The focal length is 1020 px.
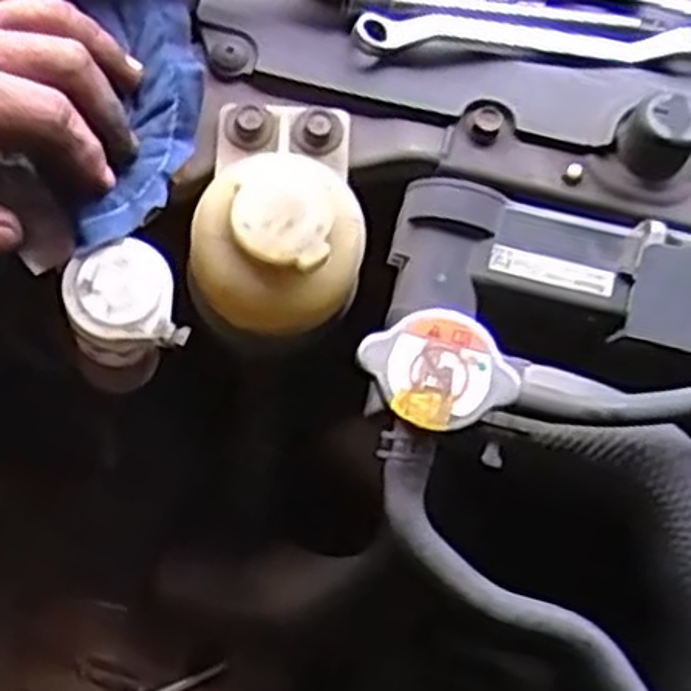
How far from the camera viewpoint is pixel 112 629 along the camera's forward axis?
22.08 inches

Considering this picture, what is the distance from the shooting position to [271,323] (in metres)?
0.429

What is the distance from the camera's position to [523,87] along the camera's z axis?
466 millimetres

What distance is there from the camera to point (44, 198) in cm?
40.5

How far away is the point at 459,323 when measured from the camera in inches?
14.91

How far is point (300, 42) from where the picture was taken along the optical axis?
0.459 m

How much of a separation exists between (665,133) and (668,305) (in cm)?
7.4

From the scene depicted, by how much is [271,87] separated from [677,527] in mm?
250

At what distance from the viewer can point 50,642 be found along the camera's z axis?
55.9cm

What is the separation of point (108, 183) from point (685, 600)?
0.929 ft

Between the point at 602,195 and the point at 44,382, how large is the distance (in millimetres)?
292

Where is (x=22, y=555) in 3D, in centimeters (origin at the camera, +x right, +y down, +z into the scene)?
(-18.5, 12.0, 56.0)

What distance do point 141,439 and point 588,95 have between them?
0.279 m

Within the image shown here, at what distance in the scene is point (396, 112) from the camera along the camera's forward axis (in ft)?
1.498

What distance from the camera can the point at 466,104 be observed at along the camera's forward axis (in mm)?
455

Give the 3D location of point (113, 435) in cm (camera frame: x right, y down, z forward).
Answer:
(-12.7, 4.9, 54.1)

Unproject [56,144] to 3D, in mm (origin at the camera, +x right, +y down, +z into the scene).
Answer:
(-108, -75, 369)

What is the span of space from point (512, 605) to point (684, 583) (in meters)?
0.077
